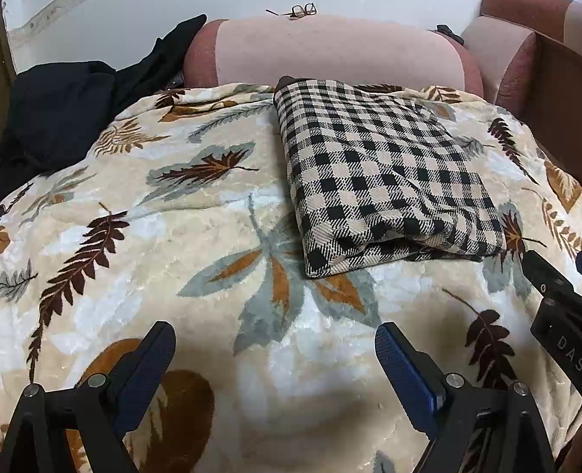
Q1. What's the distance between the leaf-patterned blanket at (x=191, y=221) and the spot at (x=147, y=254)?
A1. Looks like 5.4 centimeters.

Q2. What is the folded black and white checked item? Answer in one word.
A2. Cloth

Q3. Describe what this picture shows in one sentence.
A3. A folded checked cloth lies on a cream, leaf-patterned blanket in front of a pink cushioned backrest, with black gripper parts at the bottom of the view.

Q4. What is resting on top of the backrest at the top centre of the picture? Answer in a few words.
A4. A pair of glasses

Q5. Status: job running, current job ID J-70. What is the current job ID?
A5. The current job ID is J-70.

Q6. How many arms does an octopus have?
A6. An octopus has eight arms.

